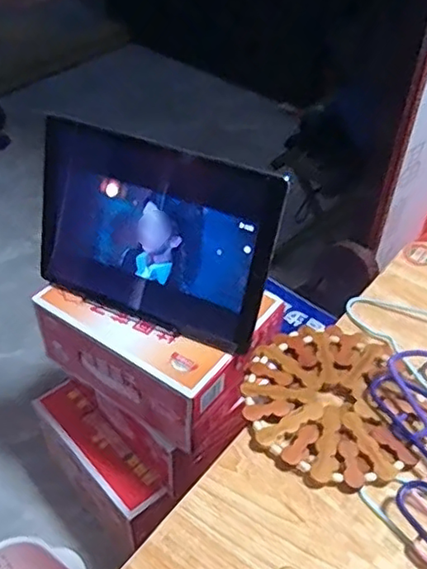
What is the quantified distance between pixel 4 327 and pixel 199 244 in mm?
779

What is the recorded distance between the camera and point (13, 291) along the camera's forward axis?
139.5cm

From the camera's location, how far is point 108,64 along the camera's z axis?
1.939 meters

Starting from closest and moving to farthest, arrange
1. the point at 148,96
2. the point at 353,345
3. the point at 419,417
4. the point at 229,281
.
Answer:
the point at 419,417, the point at 353,345, the point at 229,281, the point at 148,96

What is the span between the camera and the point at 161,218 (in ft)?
2.271

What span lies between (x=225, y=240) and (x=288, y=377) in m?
0.187

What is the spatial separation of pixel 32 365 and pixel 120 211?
61.6 centimetres

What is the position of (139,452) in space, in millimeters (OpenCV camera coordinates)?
(-102, 230, 799)

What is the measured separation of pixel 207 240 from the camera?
67.3 centimetres

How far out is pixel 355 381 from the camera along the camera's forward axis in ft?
1.796

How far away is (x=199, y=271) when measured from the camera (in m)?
0.682

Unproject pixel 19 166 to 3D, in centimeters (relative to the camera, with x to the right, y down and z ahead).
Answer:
(-58.3, -35.2, 178.2)

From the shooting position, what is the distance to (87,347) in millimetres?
777

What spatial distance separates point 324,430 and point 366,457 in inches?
1.59

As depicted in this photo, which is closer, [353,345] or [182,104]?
[353,345]

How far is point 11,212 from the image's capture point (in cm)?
159.8

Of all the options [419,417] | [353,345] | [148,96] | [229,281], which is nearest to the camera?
[419,417]

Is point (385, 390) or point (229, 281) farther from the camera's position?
point (229, 281)

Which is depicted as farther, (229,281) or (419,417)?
(229,281)

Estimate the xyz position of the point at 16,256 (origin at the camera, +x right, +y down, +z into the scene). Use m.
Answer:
(-0.499, -0.070, 1.489)

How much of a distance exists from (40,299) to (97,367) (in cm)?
11.9

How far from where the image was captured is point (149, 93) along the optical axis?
193.7 centimetres

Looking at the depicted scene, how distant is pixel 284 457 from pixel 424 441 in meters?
0.121
